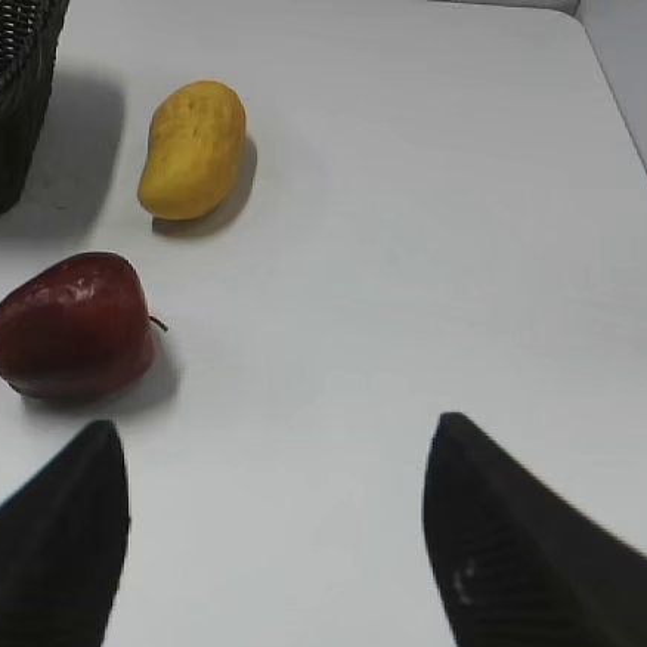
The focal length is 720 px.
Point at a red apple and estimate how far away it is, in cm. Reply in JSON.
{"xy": [74, 327], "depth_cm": 33.8}
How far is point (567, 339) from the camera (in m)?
0.431
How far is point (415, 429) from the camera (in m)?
0.386
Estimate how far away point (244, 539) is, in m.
0.344
